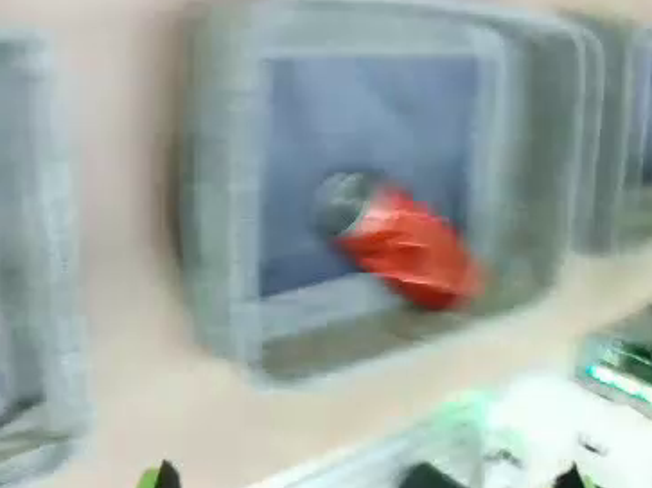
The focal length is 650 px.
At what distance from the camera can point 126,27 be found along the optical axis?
37.7cm

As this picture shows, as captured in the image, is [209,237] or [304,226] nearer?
[209,237]

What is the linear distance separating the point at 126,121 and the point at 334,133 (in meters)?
0.160

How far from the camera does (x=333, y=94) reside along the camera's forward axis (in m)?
0.474

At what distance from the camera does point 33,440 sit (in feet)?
1.031

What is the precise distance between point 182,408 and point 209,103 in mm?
224

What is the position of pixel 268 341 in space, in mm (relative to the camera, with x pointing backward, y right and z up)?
(-458, -41, -69)

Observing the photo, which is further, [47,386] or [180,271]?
[180,271]

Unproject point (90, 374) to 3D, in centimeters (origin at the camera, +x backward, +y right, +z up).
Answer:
(-40.0, -15.4, -8.2)

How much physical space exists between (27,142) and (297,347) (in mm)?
234

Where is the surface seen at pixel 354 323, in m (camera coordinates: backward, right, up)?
(-0.497, 0.022, -0.061)

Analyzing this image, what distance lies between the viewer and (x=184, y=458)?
1.534 feet

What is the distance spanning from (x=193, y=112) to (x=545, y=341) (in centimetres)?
50.8

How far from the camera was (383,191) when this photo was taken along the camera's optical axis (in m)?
0.466

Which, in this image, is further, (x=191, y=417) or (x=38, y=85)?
(x=191, y=417)

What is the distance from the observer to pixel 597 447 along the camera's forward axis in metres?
0.782

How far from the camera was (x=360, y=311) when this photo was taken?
0.515 metres

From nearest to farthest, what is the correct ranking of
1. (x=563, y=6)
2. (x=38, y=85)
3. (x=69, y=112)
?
(x=38, y=85)
(x=69, y=112)
(x=563, y=6)

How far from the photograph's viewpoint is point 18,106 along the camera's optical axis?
30.1 cm

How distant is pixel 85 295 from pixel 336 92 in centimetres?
23.1

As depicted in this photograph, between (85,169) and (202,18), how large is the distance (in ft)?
0.379

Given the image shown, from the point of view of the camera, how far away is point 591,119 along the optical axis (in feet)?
1.725

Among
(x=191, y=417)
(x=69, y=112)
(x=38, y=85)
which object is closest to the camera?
(x=38, y=85)
